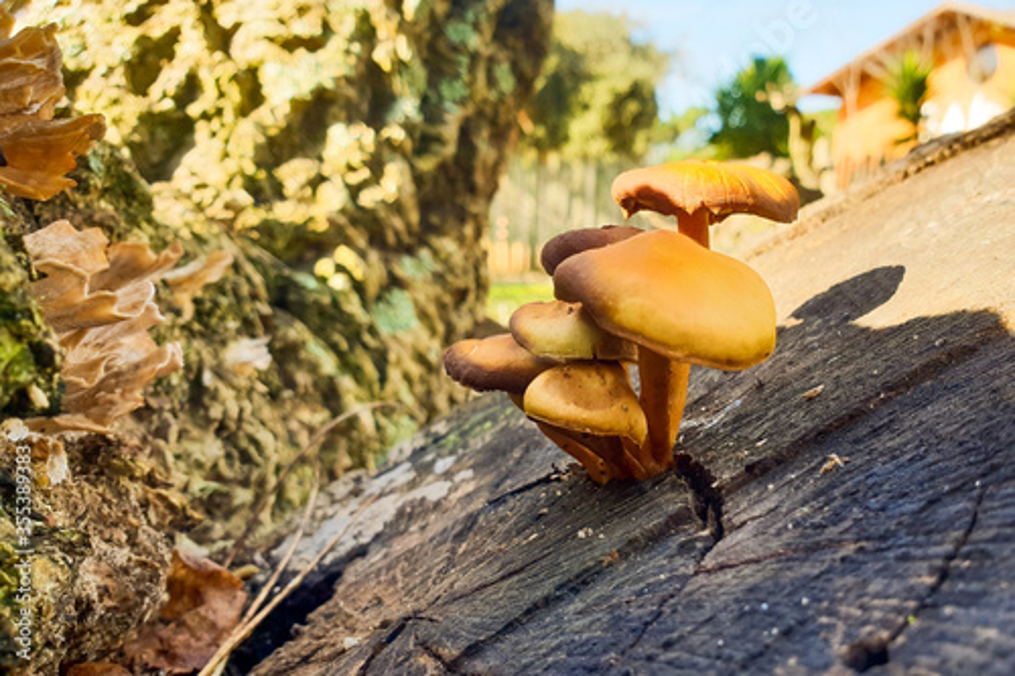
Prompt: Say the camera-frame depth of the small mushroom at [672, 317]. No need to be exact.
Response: 0.18 m.

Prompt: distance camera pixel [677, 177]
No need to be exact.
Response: 0.21 m.

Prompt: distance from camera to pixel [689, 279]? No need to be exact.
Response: 0.18 m.

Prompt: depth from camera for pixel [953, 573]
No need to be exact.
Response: 0.15 m.

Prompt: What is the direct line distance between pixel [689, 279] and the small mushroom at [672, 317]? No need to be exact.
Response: 0.01 m.

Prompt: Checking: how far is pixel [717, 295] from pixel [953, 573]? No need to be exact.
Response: 0.06 m.

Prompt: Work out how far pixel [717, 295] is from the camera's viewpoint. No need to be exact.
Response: 0.18 m.

